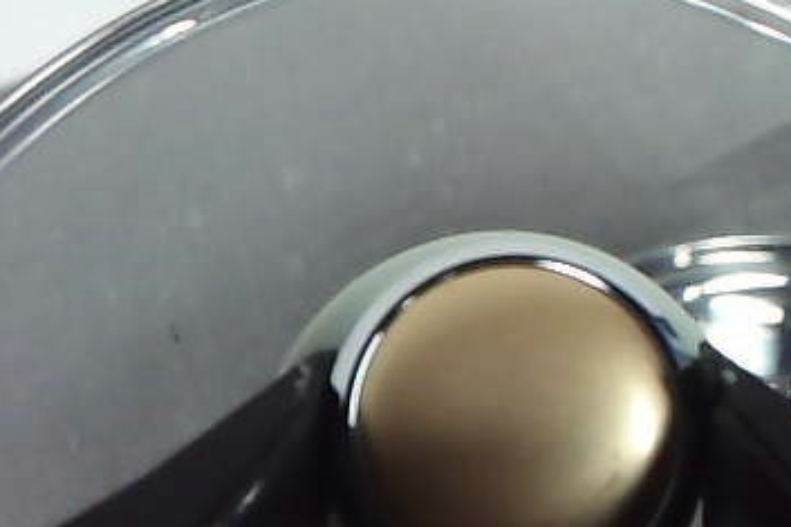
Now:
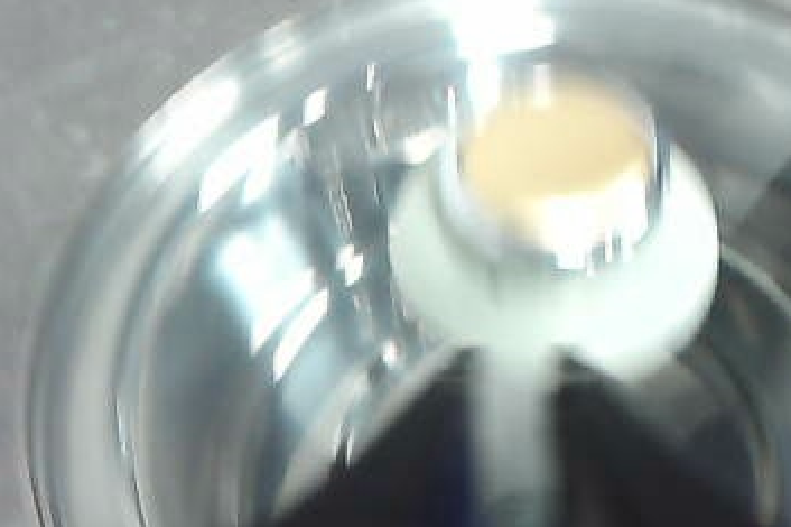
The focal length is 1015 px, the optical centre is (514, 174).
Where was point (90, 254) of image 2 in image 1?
hidden
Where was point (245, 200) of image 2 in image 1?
hidden
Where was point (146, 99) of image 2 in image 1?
hidden
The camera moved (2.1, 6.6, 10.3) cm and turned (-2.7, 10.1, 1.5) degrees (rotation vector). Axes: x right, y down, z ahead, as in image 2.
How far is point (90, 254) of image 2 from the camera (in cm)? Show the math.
Same point in image 1: hidden, so can't triangulate
Estimated depth ≈ 25.0 cm
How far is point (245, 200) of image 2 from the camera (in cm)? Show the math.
Same point in image 1: hidden, so can't triangulate
Estimated depth ≈ 27.9 cm
